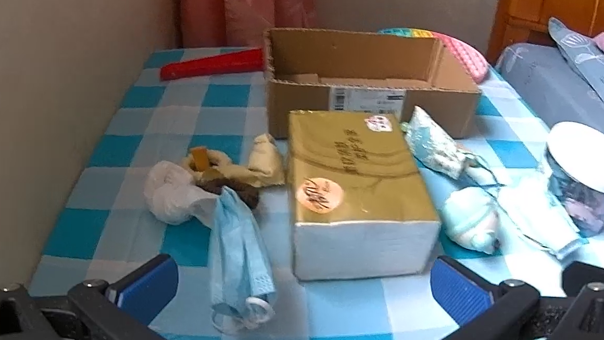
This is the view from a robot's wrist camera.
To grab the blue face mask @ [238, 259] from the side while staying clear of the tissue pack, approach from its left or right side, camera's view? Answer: Left.
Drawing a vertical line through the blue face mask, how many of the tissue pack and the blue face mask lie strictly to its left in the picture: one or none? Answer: None.
